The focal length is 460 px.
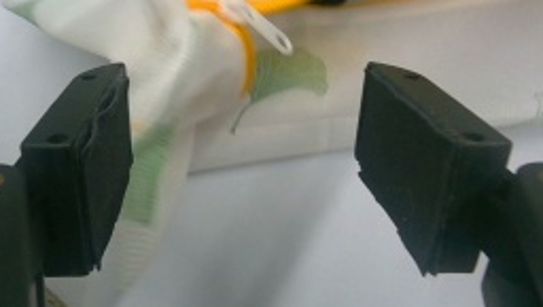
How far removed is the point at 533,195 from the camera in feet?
0.24

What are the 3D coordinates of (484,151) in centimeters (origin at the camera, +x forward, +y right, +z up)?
(7.8, 3.4, 0.1)

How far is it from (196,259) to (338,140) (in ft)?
0.25

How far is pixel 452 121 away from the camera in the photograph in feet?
0.28

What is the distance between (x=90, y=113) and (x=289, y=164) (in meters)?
0.12

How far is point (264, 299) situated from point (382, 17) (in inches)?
5.16

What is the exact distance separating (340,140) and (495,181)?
0.12m

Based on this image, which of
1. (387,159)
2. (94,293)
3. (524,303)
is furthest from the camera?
(94,293)

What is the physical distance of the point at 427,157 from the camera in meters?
0.09

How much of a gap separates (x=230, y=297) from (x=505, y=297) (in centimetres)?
10.8

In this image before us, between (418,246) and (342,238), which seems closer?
(418,246)

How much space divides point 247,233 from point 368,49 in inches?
3.79

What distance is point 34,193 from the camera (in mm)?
71

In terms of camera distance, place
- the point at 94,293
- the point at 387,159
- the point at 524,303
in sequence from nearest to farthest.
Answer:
1. the point at 524,303
2. the point at 387,159
3. the point at 94,293

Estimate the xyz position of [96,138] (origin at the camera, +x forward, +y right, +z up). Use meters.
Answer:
(0.076, -0.030, 0.003)

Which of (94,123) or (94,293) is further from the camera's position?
(94,293)

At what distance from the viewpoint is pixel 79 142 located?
0.235ft

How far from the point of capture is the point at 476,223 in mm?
83

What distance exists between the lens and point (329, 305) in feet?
0.55

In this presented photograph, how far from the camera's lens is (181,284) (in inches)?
6.58

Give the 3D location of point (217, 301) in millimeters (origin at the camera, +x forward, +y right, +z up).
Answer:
(165, -20, -52)

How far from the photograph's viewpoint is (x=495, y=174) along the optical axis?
80 millimetres

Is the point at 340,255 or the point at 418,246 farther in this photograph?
the point at 340,255
